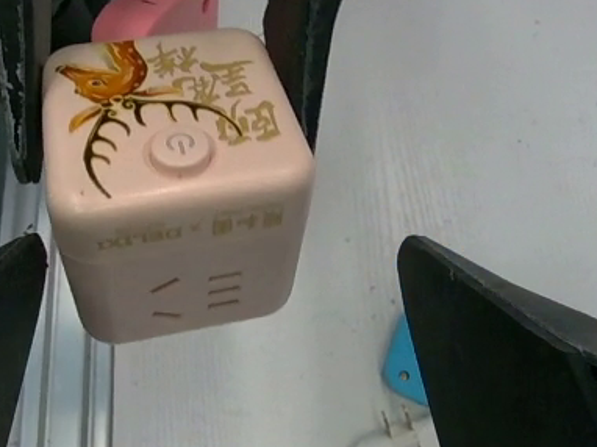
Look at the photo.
Operator: How much jaw opening does the white adapter located at (180, 166) require?
Robot: That'd be about 5.4 centimetres.
Operator: Which lies at the greater depth: the white adapter located at (180, 166) or the blue plug?
Robot: That would be the blue plug.
